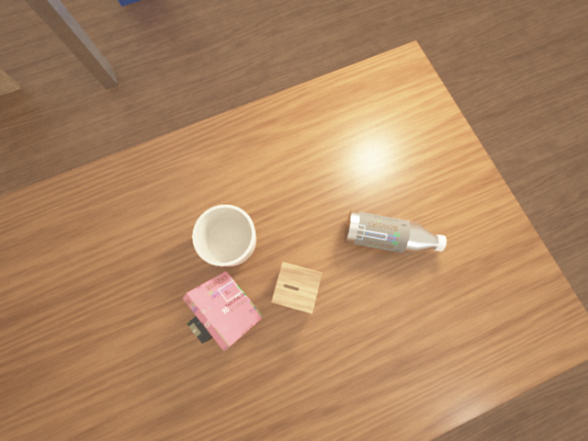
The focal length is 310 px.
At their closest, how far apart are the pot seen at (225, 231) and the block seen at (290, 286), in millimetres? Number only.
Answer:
61
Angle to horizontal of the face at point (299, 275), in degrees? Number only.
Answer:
0
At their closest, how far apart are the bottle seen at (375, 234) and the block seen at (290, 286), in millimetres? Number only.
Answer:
77
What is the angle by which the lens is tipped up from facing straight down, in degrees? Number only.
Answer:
14
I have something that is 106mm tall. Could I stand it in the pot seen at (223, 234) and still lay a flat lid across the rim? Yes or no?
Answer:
no
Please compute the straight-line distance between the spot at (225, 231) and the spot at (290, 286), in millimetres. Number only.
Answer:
178
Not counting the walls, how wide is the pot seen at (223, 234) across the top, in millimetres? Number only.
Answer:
103
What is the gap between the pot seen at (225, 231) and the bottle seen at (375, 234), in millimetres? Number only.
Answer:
172
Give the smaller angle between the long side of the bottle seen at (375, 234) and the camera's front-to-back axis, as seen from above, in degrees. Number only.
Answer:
80
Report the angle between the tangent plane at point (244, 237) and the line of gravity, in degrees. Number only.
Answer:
90
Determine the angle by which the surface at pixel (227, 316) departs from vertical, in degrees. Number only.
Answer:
40
